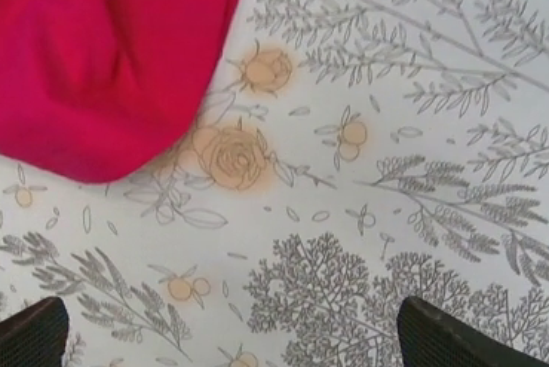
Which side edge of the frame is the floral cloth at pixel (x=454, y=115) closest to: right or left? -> Right
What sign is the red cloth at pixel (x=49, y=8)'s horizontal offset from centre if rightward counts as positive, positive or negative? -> Negative
